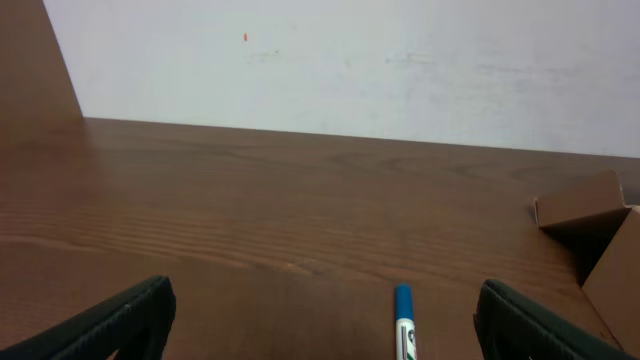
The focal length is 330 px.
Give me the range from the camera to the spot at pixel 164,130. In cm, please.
That's 62.6 cm.
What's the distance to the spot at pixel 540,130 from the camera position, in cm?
Its depth is about 57.5 cm.
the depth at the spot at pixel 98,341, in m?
0.066 m from the camera.
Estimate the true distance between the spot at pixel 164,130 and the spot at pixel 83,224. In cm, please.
28.8 cm
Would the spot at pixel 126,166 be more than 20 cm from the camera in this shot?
yes
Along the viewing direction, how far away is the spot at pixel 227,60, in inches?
Maybe 22.7 in.
